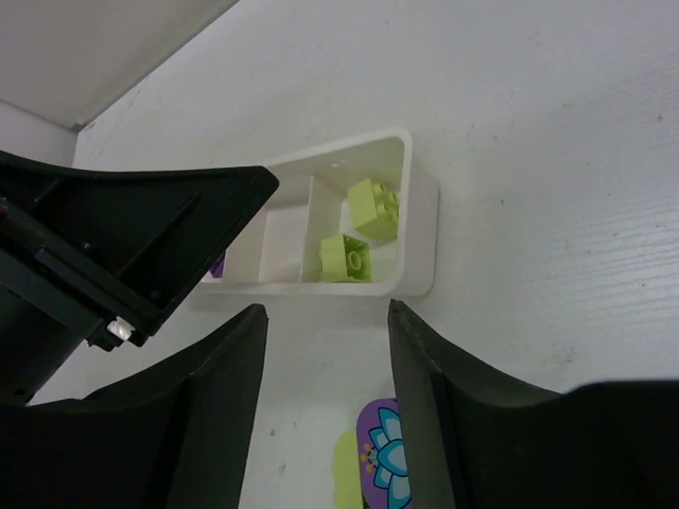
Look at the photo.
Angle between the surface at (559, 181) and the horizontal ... 0 degrees
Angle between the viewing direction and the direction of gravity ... 40 degrees
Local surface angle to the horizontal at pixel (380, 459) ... 1 degree
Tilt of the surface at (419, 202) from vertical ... 9 degrees
